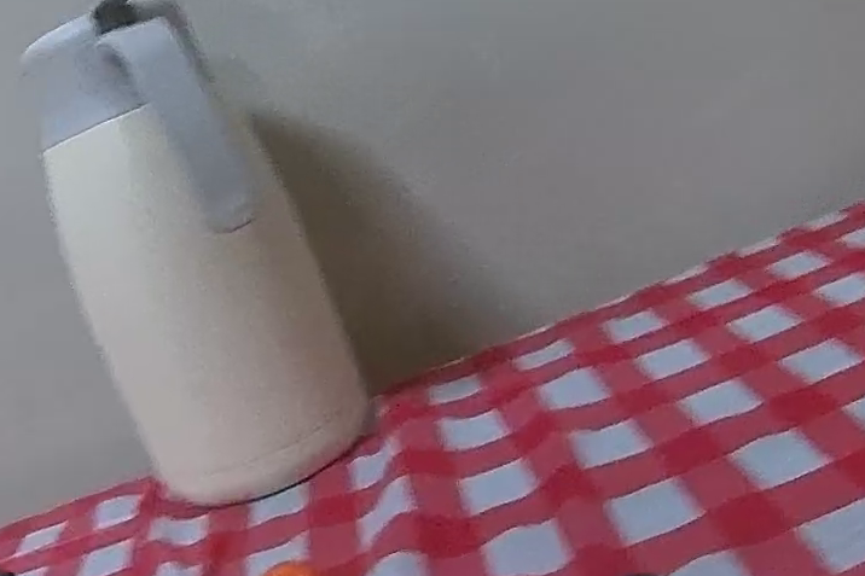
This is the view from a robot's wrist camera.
Which border of the image, right or left, is farther from the white jug? Answer: right
Suppose two copies of the white jug slid sideways at the same speed in opposite directions. Which way, left or right, is the one that exits the photo first going? Answer: left
